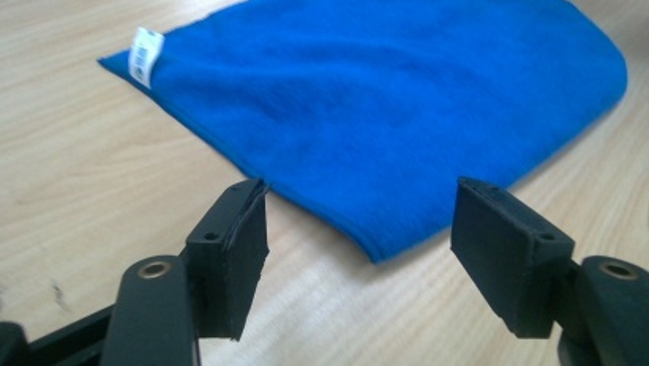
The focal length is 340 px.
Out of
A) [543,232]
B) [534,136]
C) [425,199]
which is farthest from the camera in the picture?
[534,136]

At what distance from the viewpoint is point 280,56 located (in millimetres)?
255

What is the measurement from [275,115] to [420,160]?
94 millimetres

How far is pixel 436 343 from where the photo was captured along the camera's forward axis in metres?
0.146

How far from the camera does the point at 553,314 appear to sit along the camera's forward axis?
0.070 metres

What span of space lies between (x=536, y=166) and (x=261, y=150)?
0.164 m

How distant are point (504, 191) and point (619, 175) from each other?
0.171 metres

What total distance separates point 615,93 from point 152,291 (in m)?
0.315

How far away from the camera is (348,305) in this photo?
6.05 inches

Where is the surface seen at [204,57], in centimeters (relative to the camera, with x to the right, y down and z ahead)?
(-8.8, -9.2, 25.0)

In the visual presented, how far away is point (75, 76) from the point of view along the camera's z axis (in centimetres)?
23.5

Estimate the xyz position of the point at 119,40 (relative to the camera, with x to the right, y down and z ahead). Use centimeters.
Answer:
(-15.8, -11.0, 26.1)

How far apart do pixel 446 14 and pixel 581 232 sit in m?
0.212

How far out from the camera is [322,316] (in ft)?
0.493

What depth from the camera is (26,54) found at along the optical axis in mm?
247

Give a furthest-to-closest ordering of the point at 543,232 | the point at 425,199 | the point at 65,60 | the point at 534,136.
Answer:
the point at 65,60 > the point at 534,136 > the point at 425,199 > the point at 543,232

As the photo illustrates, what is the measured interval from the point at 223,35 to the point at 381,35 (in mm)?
125

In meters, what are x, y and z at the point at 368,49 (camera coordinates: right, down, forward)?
(0.034, -0.102, 0.262)

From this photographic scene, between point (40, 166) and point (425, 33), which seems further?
point (425, 33)

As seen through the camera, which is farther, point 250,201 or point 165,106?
point 165,106

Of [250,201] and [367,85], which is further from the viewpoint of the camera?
[367,85]

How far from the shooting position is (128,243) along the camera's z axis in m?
0.166

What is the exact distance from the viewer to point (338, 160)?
0.651 feet
